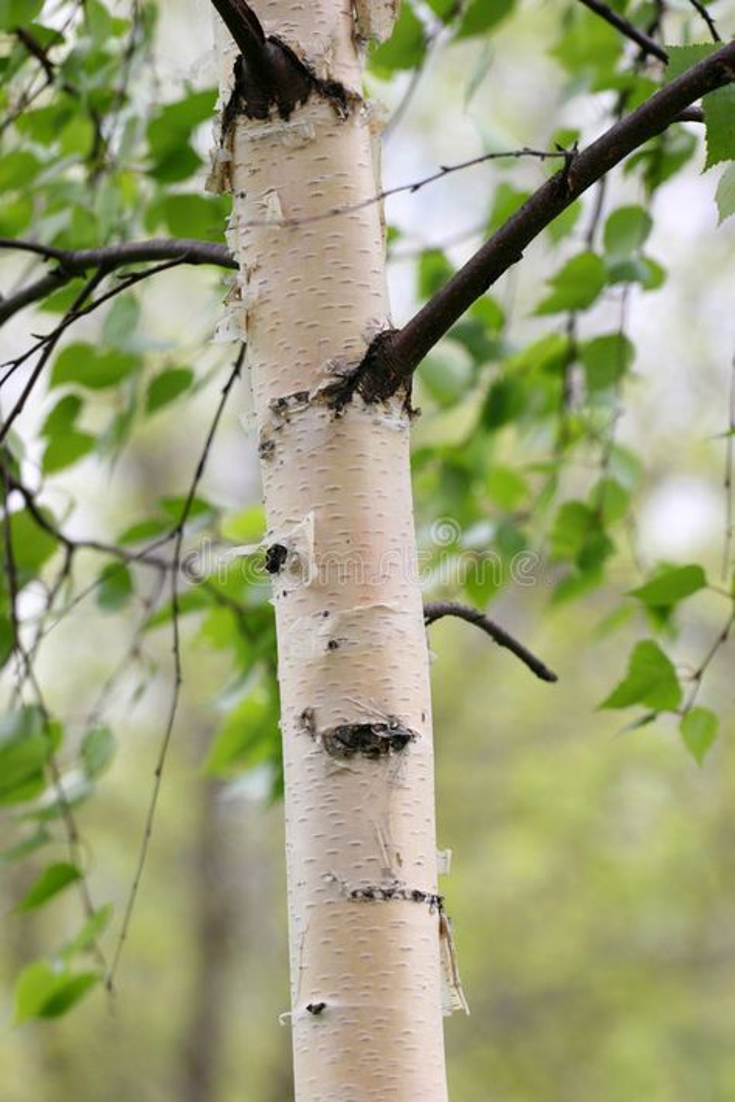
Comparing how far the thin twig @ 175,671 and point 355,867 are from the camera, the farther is the thin twig @ 175,671.
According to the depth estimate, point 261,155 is 1119mm from the camera.
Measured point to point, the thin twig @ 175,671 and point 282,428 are 274mm apart.
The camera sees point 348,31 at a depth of 1141mm.
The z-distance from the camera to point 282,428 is 1087mm.
